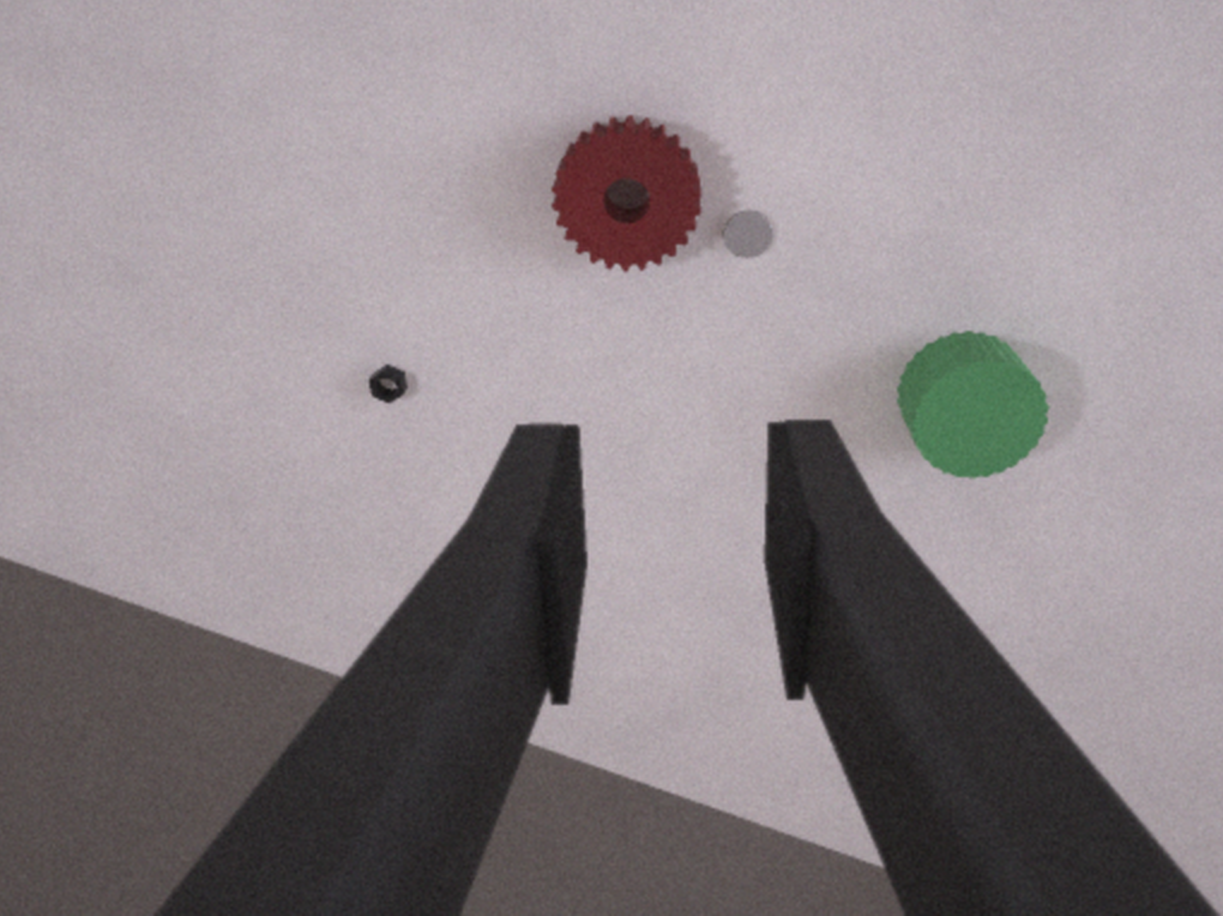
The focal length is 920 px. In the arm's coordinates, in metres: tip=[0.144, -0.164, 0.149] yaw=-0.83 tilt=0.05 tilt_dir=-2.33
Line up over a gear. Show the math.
Gear: at (615, 221)
Spot straight below the gripper: (667, 124)
Error right in the image ≈ -0.019 m
Error up in the image ≈ -0.030 m
Image right, in the arm's axes = (cos(yaw), sin(yaw)) = (cos(-0.83), sin(-0.83)) = (0.675, -0.738)
Image up, in the arm's axes = (-sin(yaw), cos(yaw)) = (0.738, 0.675)
Move = error right × image right + error up × image up = -0.019 × (0.675, -0.738) + (-0.030) × (0.738, 0.675) = (-0.035, -0.006) m
Goal = tip + move = (0.144, -0.164) + (-0.035, -0.006) = (0.109, -0.170) m
Length of the move = √((-0.035)² + (-0.006)²) = 0.036 m
Lined up already (within 0.02 m)? 0.036 ≥ 0.02, so no
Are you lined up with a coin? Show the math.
Coin: at (746, 233)
Spot straight below the gripper: (667, 124)
Error right in the image ≈ 0.030 m
Error up in the image ≈ -0.041 m
Image right, in the arm's axes = (cos(yaw), sin(yaw)) = (cos(-0.83), sin(-0.83)) = (0.675, -0.738)
Image up, in the arm's axes = (-sin(yaw), cos(yaw)) = (0.738, 0.675)
Move = error right × image right + error up × image up = 0.030 × (0.675, -0.738) + (-0.041) × (0.738, 0.675) = (-0.010, -0.050) m
Goal = tip + move = (0.144, -0.164) + (-0.010, -0.050) = (0.134, -0.214) m
Length of the move = √((-0.010)² + (-0.050)²) = 0.051 m
Lined up (within 0.02 m)? 0.051 ≥ 0.02, so no
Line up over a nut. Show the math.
Nut: at (384, 392)
Spot straight below the gripper: (667, 124)
Error right in the image ≈ -0.116 m
Error up in the image ≈ -0.106 m
Image right, in the arm's axes = (cos(yaw), sin(yaw)) = (cos(-0.83), sin(-0.83)) = (0.675, -0.738)
Image up, in the arm's axes = (-sin(yaw), cos(yaw)) = (0.738, 0.675)
Move = error right × image right + error up × image up = -0.116 × (0.675, -0.738) + (-0.106) × (0.738, 0.675) = (-0.157, 0.014) m
Goal = tip + move = (0.144, -0.164) + (-0.157, 0.014) = (-0.013, -0.150) m
Length of the move = √((-0.157)² + 0.014²) = 0.158 m
Lined up already (within 0.02 m)? 0.158 ≥ 0.02, so no
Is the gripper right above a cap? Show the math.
Cap: at (972, 404)
Spot straight below the gripper: (667, 124)
Error right in the image ≈ 0.116 m
Error up in the image ≈ -0.102 m
Image right, in the arm's axes = (cos(yaw), sin(yaw)) = (cos(-0.83), sin(-0.83)) = (0.675, -0.738)
Image up, in the arm's axes = (-sin(yaw), cos(yaw)) = (0.738, 0.675)
Move = error right × image right + error up × image up = 0.116 × (0.675, -0.738) + (-0.102) × (0.738, 0.675) = (0.003, -0.154) m
Goal = tip + move = (0.144, -0.164) + (0.003, -0.154) = (0.147, -0.318) m
Length of the move = √(0.003² + (-0.154)²) = 0.154 m
Lined up (within 0.02 m)? 0.154 ≥ 0.02, so no
